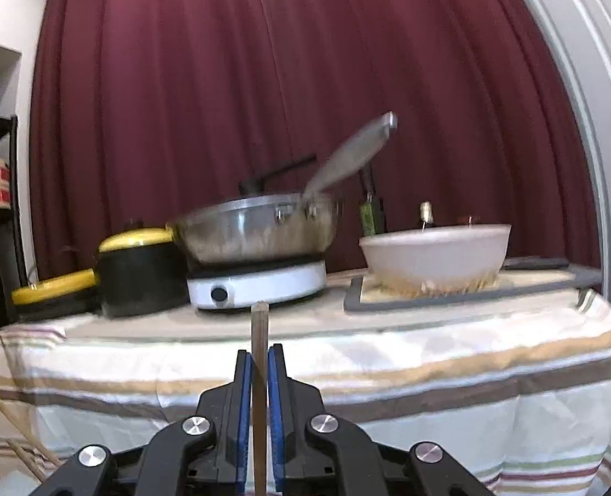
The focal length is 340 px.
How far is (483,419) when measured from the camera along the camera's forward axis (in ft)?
0.989

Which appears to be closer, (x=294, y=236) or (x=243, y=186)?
(x=294, y=236)

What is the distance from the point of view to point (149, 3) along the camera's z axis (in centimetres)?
91.6

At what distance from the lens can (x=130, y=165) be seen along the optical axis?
3.106 ft

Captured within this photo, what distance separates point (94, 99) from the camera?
95.9 cm

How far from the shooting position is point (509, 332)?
0.323 metres

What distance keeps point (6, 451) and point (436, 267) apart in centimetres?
96.9

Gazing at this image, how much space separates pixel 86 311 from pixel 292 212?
22.21 inches

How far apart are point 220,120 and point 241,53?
0.759 ft

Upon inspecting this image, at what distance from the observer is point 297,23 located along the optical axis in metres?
0.810

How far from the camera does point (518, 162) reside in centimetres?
70.6

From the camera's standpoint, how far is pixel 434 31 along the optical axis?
749mm

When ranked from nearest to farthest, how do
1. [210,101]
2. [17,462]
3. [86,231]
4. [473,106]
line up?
[17,462] < [473,106] < [210,101] < [86,231]

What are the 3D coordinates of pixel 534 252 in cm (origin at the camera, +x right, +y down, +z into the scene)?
(57.5, -0.2, 69.4)

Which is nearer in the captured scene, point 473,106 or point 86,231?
point 473,106

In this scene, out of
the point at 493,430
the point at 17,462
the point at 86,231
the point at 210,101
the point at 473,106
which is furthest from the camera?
the point at 86,231

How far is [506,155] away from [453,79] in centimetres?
24.1

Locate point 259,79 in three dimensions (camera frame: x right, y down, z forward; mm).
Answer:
(-118, -490, 877)

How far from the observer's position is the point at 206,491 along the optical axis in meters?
0.059

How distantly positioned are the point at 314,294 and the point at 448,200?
472 millimetres

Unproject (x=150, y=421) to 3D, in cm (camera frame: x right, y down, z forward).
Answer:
(-21.1, 24.1, 38.4)

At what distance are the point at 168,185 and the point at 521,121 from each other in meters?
1.015

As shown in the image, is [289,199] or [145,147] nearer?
[289,199]
